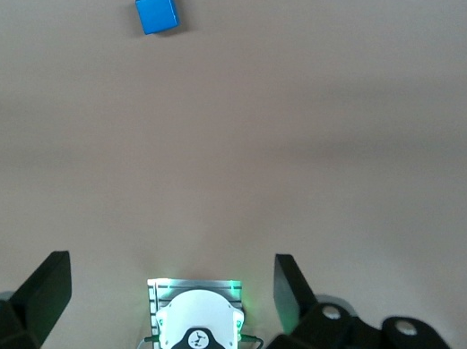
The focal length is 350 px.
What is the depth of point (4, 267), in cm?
71.7
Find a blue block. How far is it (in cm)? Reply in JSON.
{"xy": [156, 9], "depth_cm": 48.7}
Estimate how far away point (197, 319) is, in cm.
65.6
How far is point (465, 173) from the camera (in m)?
0.612
